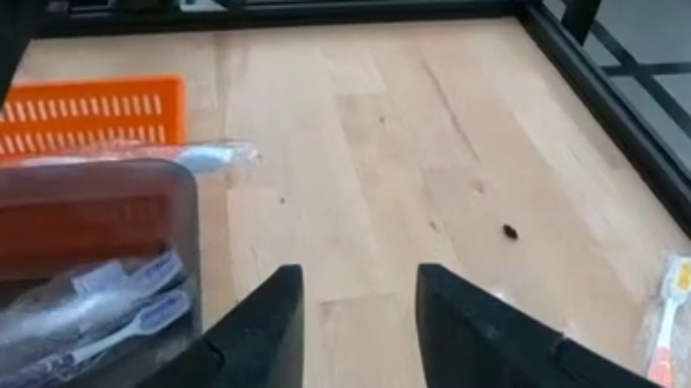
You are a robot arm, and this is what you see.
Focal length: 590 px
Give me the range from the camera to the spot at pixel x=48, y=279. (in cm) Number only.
33.5
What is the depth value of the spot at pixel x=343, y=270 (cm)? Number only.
36.1
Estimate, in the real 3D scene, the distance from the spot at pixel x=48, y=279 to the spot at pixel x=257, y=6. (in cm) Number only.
32.2
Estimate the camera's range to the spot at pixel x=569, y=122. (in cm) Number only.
48.1
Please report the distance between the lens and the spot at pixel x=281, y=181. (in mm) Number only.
410
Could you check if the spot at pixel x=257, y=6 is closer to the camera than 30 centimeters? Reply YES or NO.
NO
